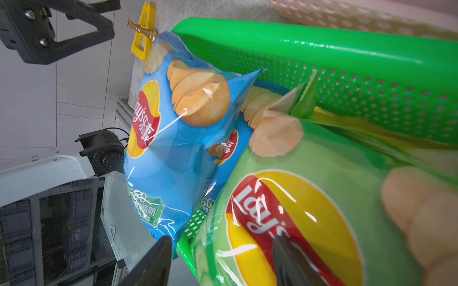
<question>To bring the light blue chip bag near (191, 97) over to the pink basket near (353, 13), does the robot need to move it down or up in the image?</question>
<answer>up</answer>
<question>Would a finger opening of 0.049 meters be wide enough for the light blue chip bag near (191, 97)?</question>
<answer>no</answer>
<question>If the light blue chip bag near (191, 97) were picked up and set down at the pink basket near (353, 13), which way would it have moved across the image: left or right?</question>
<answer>right</answer>
